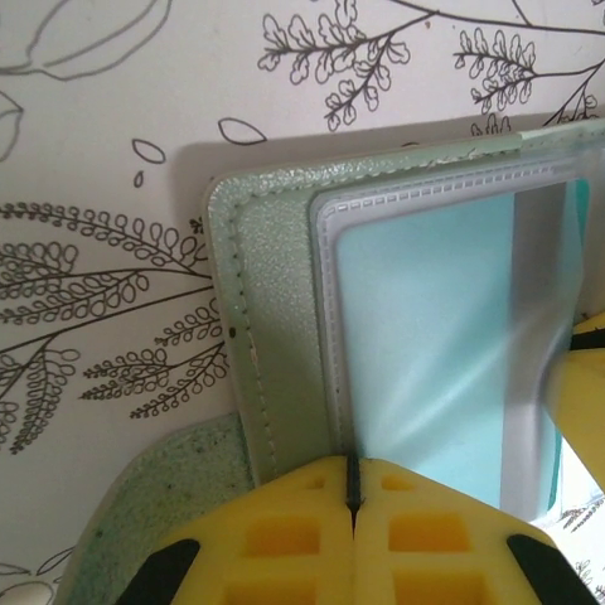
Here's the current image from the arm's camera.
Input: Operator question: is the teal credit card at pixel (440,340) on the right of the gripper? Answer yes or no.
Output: yes
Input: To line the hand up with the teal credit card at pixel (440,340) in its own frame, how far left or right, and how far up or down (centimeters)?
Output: right: 1.7, up: 2.5
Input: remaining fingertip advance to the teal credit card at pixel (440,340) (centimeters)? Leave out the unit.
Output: 1.1
